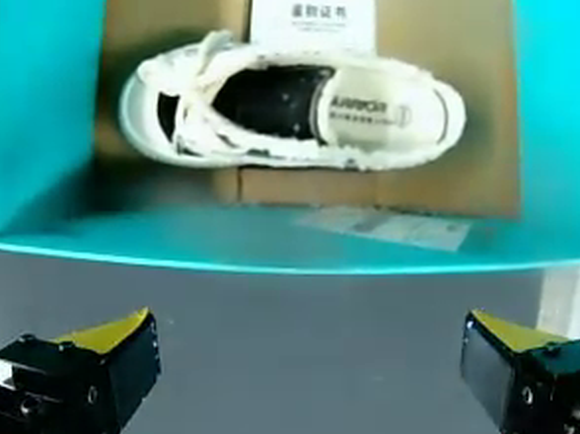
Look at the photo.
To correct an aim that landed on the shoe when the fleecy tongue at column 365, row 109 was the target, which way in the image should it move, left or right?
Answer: Right
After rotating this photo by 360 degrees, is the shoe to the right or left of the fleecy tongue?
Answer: Left
